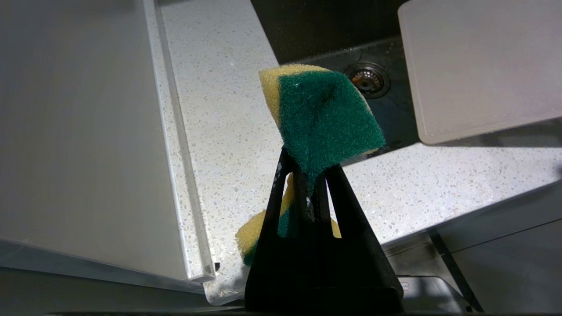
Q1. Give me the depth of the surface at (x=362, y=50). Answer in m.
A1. 0.753 metres

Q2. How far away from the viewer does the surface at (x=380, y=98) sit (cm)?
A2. 68.4 centimetres

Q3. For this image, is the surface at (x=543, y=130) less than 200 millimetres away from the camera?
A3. no

